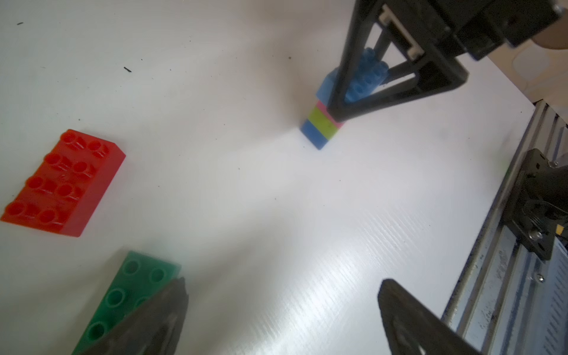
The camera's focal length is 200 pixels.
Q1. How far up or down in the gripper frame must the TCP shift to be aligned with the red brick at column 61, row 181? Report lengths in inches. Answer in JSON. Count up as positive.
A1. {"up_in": 1.1}

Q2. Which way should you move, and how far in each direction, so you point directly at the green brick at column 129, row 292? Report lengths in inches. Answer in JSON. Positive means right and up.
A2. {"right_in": -3.6, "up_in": -0.9}

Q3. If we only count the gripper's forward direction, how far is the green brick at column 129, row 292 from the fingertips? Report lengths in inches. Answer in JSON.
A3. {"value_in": 0.6}

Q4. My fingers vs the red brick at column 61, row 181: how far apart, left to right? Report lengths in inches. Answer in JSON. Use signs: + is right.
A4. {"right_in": -5.7}

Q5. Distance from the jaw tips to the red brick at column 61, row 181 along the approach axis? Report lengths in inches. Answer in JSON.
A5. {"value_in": 2.1}

